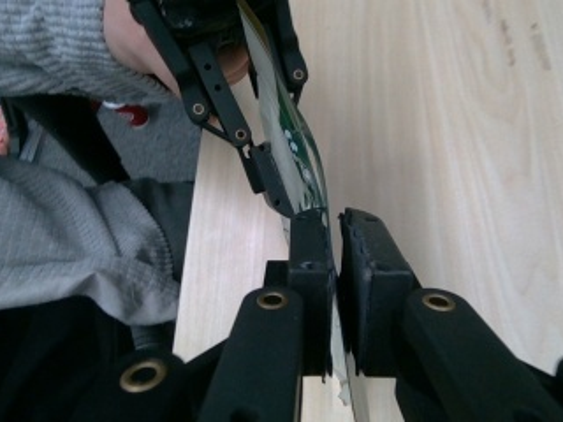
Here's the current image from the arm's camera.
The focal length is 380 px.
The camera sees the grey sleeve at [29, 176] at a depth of 390 mm.
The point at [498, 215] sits 265 mm from the camera.
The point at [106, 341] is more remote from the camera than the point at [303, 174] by 178 mm.
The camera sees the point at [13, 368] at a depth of 312 mm.
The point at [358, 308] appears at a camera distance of 81 mm.
